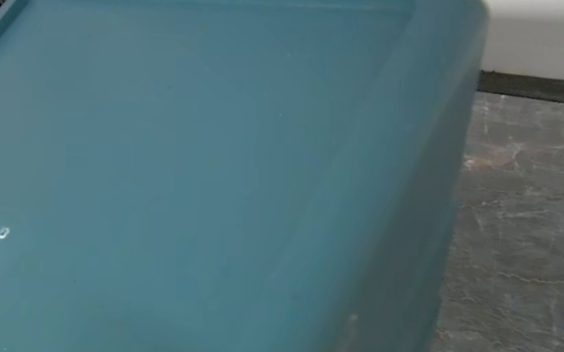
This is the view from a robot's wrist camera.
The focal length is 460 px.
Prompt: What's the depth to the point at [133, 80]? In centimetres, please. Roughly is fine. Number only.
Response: 14

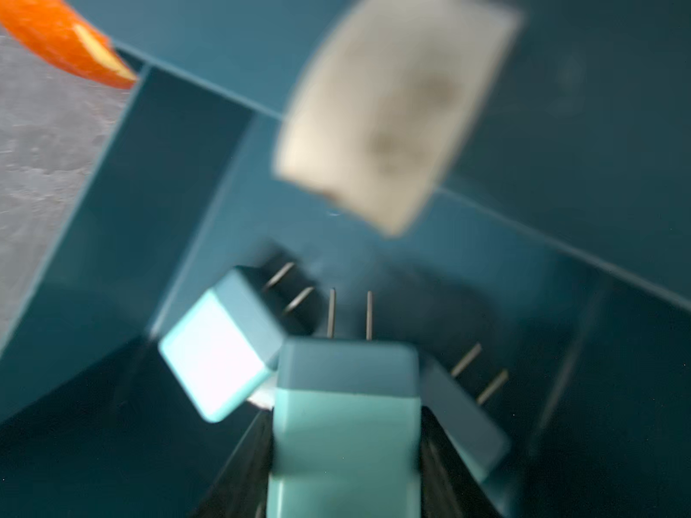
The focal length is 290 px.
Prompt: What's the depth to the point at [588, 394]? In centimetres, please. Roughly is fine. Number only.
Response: 11

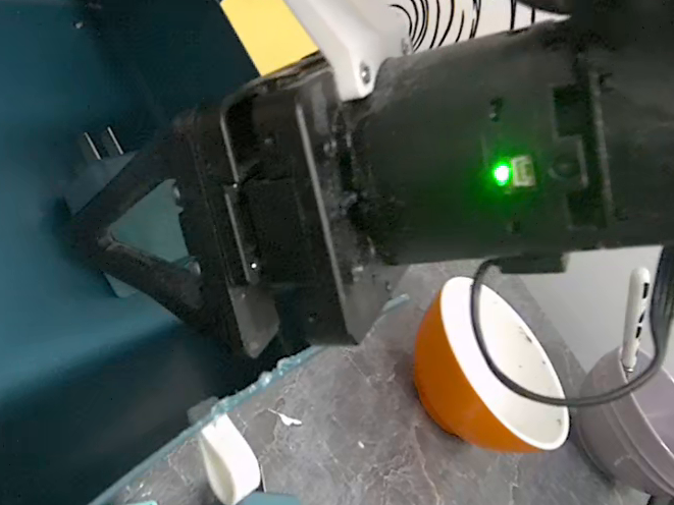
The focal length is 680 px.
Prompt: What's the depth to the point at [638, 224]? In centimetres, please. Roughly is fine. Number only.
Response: 17

